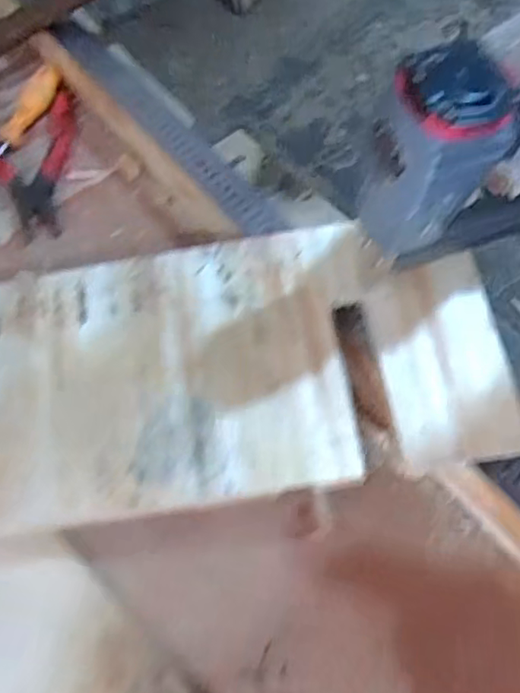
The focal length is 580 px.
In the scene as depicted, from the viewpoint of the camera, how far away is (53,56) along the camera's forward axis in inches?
25.29

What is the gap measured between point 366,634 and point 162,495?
0.551 feet

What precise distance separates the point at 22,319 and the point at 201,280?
0.463 ft

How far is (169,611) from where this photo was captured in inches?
15.40

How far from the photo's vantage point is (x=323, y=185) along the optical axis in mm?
1538

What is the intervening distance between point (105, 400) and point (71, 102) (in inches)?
15.48

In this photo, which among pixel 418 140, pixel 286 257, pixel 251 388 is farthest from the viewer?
pixel 286 257

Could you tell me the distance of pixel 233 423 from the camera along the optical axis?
39.1 centimetres

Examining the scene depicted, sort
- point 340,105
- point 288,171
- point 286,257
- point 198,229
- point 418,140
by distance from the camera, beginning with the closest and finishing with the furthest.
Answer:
point 418,140
point 286,257
point 198,229
point 288,171
point 340,105

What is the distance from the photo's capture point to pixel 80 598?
0.397 meters

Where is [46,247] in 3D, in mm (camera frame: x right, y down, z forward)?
(-200, -93, 549)

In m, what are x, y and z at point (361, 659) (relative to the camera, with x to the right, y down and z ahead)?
(0.068, 0.210, 0.380)

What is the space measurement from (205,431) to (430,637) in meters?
0.208

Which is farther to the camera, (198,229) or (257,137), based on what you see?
(257,137)

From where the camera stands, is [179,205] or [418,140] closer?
[418,140]

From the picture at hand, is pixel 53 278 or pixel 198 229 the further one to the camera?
pixel 198 229

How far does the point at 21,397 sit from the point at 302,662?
0.269m

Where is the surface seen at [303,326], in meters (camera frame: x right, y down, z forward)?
(0.031, -0.014, 0.410)

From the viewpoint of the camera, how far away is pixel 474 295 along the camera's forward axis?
0.413 m

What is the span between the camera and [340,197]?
152.1 cm

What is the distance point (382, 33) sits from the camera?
1.845 m

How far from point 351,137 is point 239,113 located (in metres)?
0.329

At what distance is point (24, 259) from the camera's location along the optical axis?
0.547 metres
